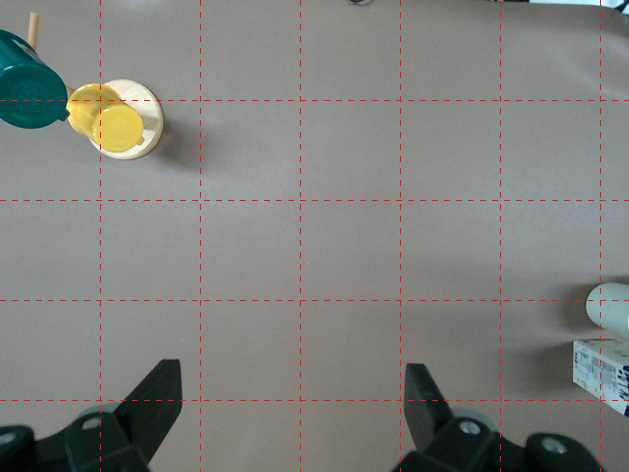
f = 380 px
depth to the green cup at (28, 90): 0.354 m
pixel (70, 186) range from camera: 0.644 m
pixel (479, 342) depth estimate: 0.633 m
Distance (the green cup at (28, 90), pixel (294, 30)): 0.403 m
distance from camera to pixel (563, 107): 0.605 m
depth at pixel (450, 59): 0.607 m
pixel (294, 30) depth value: 0.614 m
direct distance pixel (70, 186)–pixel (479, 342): 0.740 m
